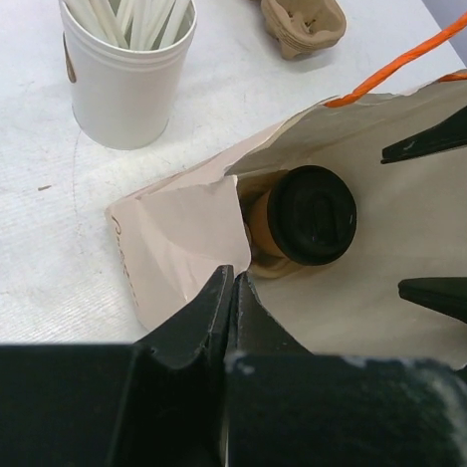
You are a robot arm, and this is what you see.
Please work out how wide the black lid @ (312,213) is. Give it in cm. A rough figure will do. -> Around 7 cm.
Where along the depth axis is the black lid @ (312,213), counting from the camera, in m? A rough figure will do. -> Around 0.31 m.
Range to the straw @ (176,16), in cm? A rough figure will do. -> Around 33 cm.
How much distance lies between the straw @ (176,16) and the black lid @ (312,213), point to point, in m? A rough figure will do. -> Around 0.20 m.
